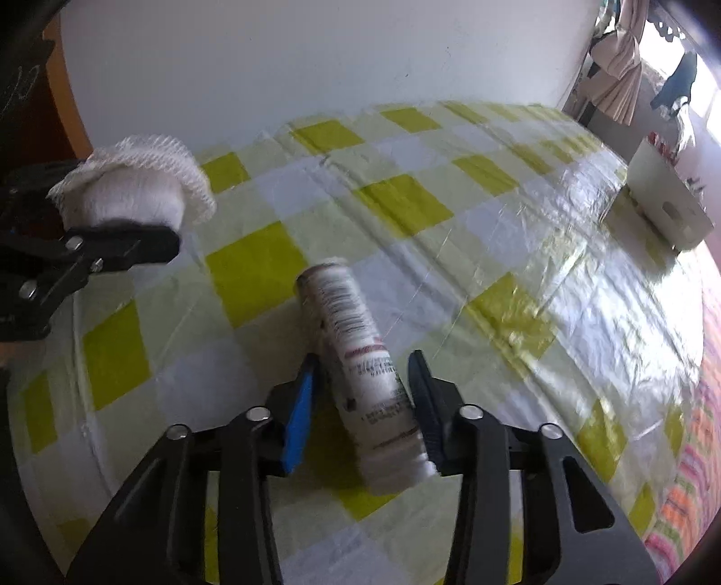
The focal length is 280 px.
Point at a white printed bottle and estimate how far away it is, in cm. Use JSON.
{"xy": [355, 360], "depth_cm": 9.4}
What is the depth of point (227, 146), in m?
0.208
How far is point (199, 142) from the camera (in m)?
0.351
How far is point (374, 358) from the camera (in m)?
0.095
